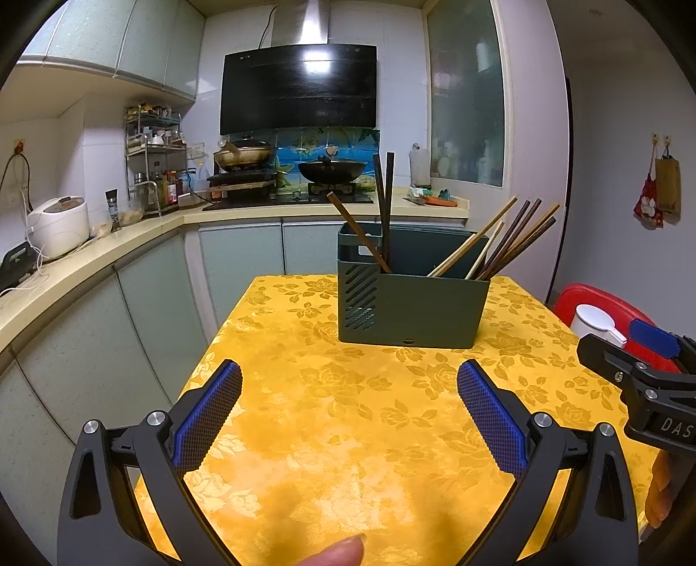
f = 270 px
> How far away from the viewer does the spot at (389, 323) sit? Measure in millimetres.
373 mm
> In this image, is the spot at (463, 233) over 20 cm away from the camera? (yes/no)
yes
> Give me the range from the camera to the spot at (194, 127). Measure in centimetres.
122 cm
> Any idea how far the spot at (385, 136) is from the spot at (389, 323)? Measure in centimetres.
137 cm
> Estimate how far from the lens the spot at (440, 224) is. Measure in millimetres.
1037 mm
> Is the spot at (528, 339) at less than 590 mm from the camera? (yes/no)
yes
